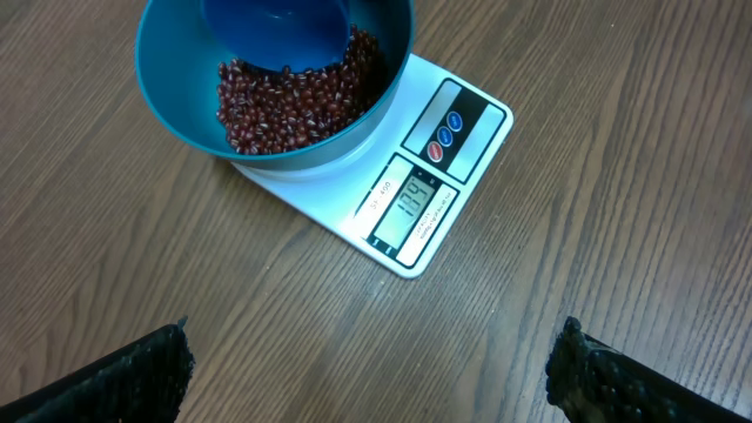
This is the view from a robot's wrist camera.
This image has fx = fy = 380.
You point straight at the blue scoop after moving 6.5 cm to the left and 6.8 cm up.
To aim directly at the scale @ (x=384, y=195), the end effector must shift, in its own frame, down.
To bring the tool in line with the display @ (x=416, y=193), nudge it right.
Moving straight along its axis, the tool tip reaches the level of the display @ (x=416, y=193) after 18.4 cm.
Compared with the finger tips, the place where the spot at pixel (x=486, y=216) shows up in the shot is higher.
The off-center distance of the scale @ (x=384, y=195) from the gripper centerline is 0.6 cm to the right.
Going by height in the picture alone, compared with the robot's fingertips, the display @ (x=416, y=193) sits higher.
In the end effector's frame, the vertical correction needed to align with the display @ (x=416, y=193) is 3.7 cm down.
